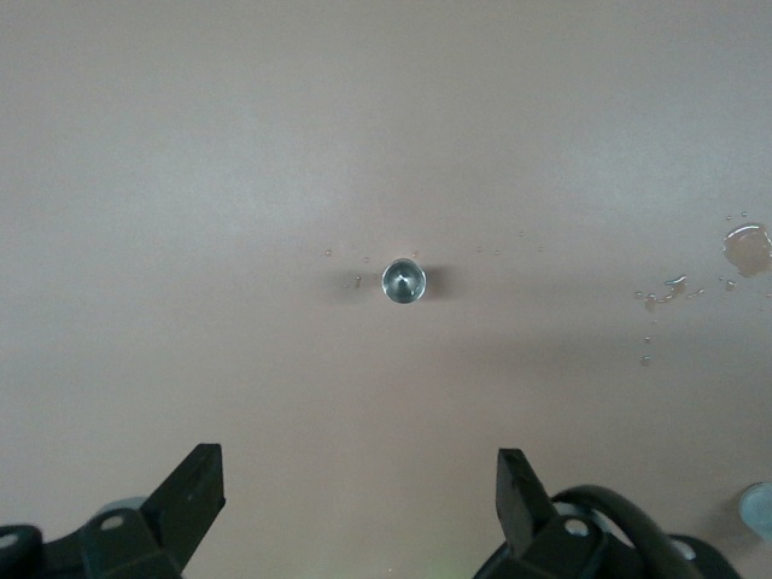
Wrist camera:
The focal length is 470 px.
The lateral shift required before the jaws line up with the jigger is 26mm right.
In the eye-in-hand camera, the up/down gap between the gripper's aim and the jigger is 45mm up.
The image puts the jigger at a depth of 519mm.
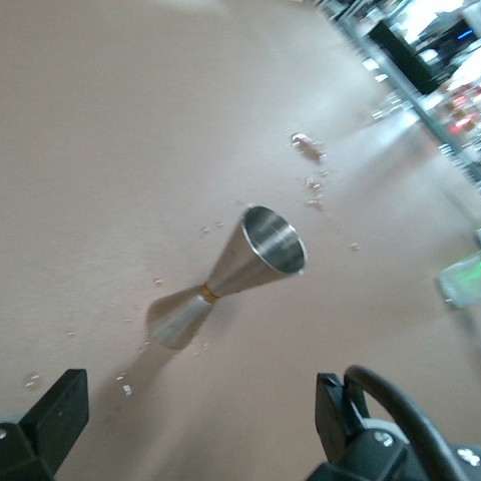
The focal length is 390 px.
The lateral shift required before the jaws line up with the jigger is 15mm right.
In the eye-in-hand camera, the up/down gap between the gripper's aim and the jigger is 39mm up.
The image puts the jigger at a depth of 226mm.
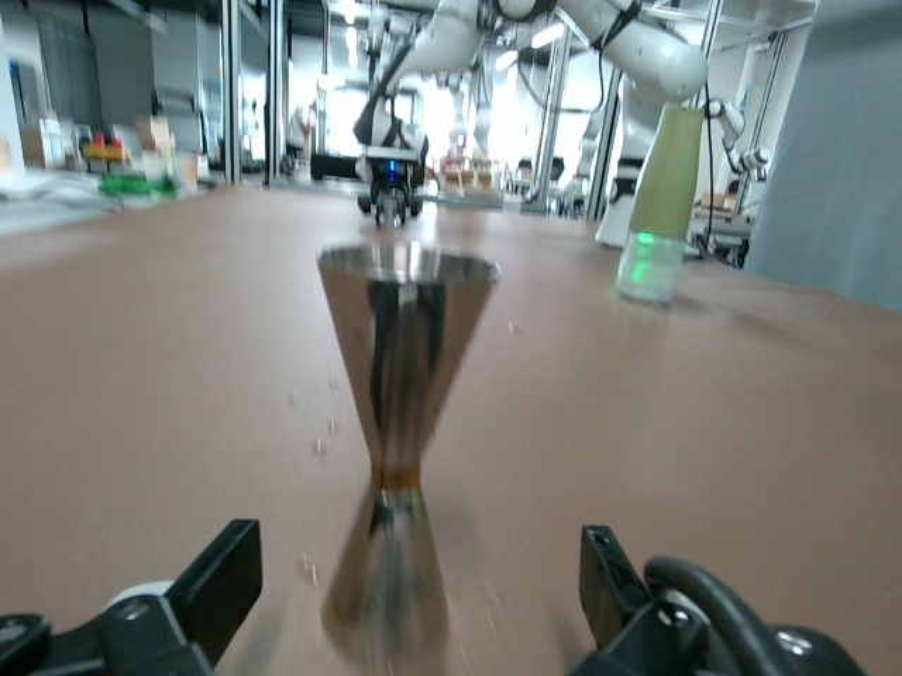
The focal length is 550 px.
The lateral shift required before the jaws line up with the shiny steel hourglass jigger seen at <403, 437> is 3mm left.
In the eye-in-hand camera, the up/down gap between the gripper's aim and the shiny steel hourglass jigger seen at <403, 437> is 39mm up.
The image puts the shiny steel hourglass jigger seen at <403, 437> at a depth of 145mm.
